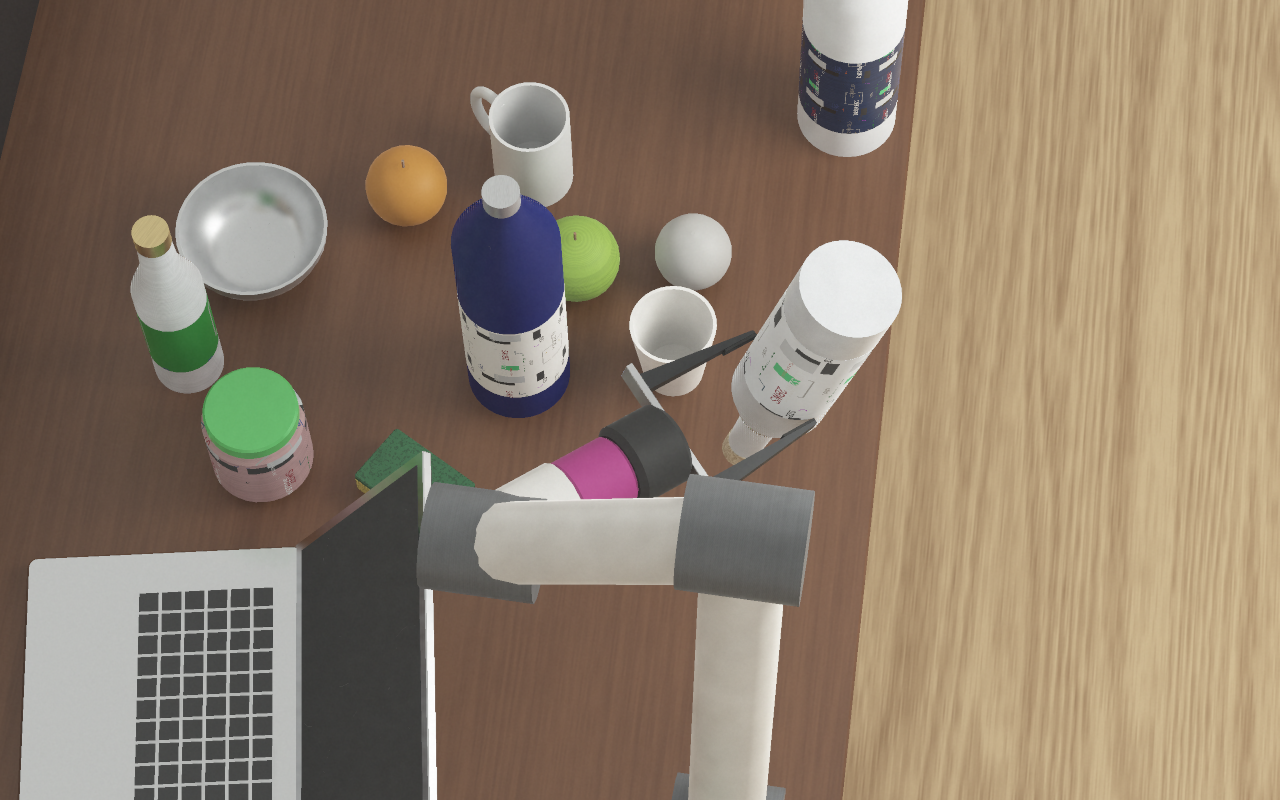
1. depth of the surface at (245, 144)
2.92m or so.
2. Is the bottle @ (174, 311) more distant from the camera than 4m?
no
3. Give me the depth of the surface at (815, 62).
It's about 2.80m away.
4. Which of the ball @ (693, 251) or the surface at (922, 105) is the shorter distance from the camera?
The ball @ (693, 251), it seems.
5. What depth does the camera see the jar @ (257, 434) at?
Estimated at 2.69m.
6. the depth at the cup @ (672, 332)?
2.81m.
